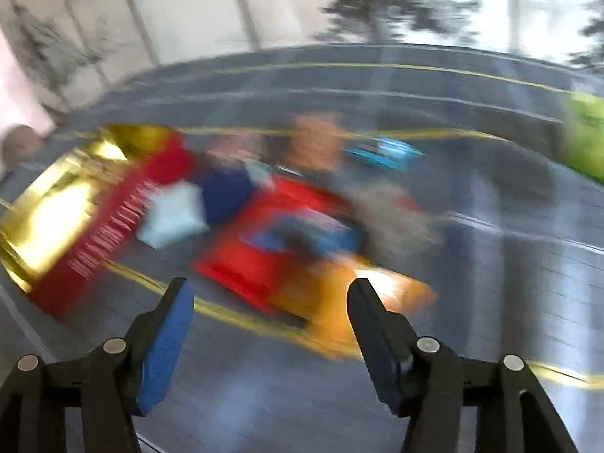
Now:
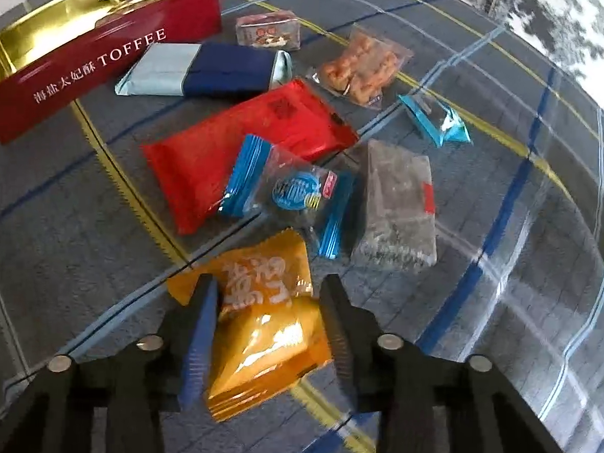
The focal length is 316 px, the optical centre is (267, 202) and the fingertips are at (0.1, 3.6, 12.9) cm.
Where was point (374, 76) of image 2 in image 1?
[322, 145]
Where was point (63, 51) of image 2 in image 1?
[81, 231]
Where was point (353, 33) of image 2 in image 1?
[291, 121]
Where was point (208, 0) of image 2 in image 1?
[176, 146]
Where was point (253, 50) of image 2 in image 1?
[226, 168]
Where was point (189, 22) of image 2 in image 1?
[168, 168]
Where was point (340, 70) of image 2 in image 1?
[298, 154]
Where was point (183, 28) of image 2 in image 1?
[167, 175]
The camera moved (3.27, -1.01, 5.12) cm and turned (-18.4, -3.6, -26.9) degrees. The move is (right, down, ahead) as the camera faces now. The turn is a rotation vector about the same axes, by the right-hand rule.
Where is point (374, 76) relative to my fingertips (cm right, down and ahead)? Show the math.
Same point in image 1: (322, 145)
Lens distortion: too large to triangulate
Depth by eye: about 20.1 cm
Right of the camera: about 7.5 cm
Down from the camera: about -8.9 cm
Offset = (right, down, depth) - fingertips = (7.5, -8.9, 20.1) - (0.1, 3.6, 12.9) = (7.4, -12.5, 7.2) cm
Between the fingers? no
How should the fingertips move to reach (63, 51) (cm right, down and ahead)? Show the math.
Same point in image 1: (81, 231)
Lens distortion: too large to triangulate
Depth by eye: about 18.0 cm
Right of the camera: about -15.3 cm
Down from the camera: about -11.3 cm
Offset = (right, down, depth) - fingertips = (-15.3, -11.3, 18.0) - (0.1, 3.6, 12.9) = (-15.4, -14.9, 5.1) cm
Between the fingers? no
